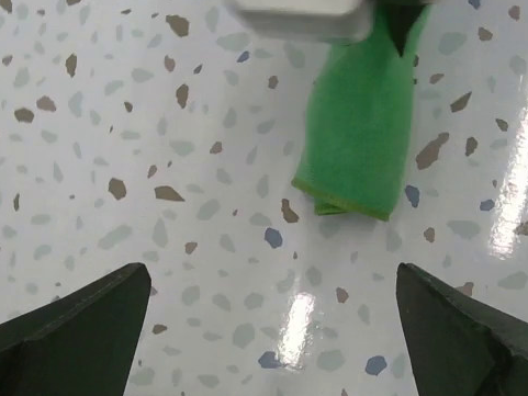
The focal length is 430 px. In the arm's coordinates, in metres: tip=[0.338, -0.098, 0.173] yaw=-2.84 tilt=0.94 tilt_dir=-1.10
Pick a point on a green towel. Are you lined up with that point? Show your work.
Green towel: pixel (359, 110)
Going straight down, the gripper lands at: (331, 254)
Error right in the picture ≈ 0.025 m
Error up in the picture ≈ 0.084 m
Picture right, in the arm's axes = (cos(yaw), sin(yaw)) = (cos(-2.84), sin(-2.84)) = (-0.955, -0.297)
Picture up, in the arm's axes = (-sin(yaw), cos(yaw)) = (0.297, -0.955)
Move = error right × picture right + error up × picture up = 0.025 × (-0.955, -0.297) + 0.084 × (0.297, -0.955) = (0.001, -0.088) m
Target = tip + move = (0.338, -0.098) + (0.001, -0.088) = (0.339, -0.186) m
Distance to move = √(0.001² + (-0.088)²) = 0.088 m
Lined up (within 0.02 m)? 0.088 ≥ 0.02, so no
